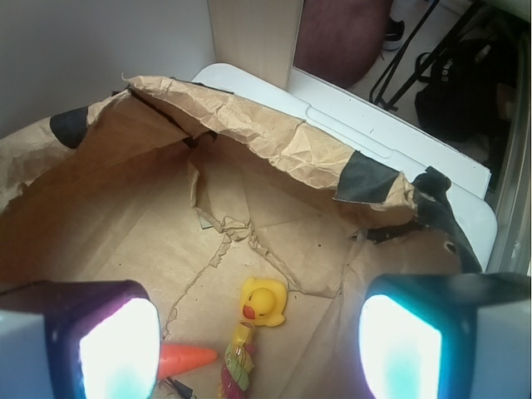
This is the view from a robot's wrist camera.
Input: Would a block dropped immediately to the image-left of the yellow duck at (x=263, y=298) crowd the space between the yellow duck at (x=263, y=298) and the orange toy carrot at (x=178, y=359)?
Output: yes
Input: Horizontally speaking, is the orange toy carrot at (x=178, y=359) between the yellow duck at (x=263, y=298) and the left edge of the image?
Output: yes
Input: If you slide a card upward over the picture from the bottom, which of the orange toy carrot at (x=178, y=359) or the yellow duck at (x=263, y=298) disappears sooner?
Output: the orange toy carrot
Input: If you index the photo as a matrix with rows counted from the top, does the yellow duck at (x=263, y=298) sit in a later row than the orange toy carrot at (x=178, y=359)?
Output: no
